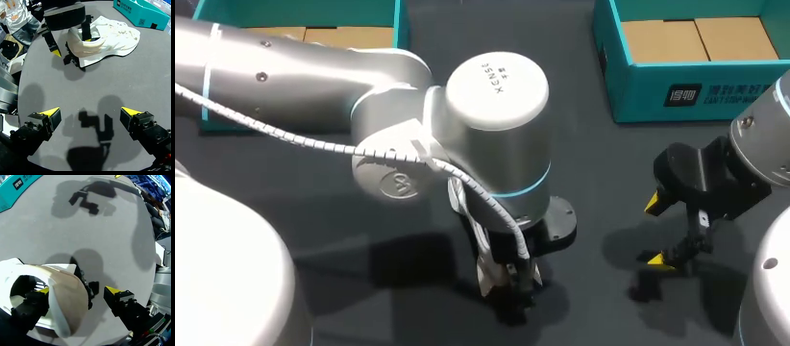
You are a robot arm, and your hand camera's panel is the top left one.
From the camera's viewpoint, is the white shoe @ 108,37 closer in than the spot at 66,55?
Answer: Yep
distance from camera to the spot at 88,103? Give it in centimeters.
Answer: ~22.7 centimeters
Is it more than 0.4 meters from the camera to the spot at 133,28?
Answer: Nope
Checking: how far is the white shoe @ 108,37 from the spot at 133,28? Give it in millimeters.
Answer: ~143 millimeters
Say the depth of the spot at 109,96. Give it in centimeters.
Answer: ~22.6 centimeters
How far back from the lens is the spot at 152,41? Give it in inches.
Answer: ~10.8 inches
